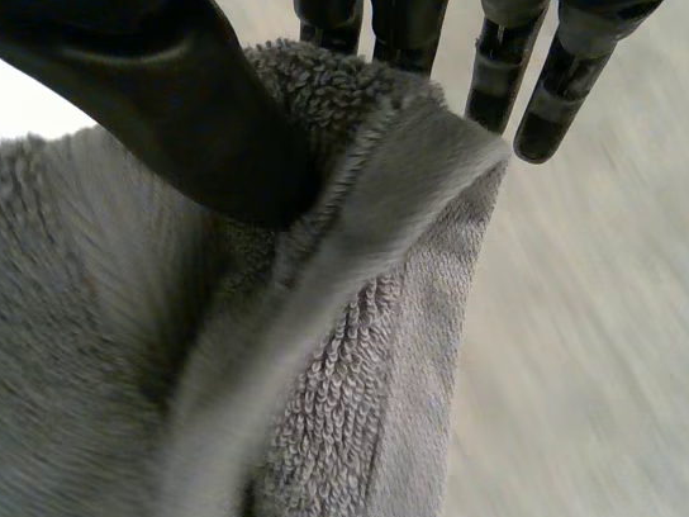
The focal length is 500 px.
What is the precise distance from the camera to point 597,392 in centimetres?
50.7

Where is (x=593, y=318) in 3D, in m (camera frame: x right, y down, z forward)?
(0.256, 0.062, 0.512)

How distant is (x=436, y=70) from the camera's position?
1.938 feet

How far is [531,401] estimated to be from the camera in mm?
530

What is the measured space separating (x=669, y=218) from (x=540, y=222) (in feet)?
0.393

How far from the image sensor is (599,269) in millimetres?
513

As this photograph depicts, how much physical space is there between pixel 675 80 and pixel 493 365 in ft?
1.119

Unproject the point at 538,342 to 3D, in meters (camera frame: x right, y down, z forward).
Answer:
(0.207, 0.090, 0.531)

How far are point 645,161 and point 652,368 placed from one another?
8.13 inches

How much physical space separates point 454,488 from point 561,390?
164mm

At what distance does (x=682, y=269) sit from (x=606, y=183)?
111 millimetres

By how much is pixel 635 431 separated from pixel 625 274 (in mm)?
157

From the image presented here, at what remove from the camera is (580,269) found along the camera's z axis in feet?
1.705

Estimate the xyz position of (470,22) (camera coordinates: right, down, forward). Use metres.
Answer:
(0.145, -0.272, 0.577)

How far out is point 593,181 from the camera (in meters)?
0.519

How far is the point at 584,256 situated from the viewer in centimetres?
51.9

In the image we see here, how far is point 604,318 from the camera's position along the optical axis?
50.8cm

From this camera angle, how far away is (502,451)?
539 mm
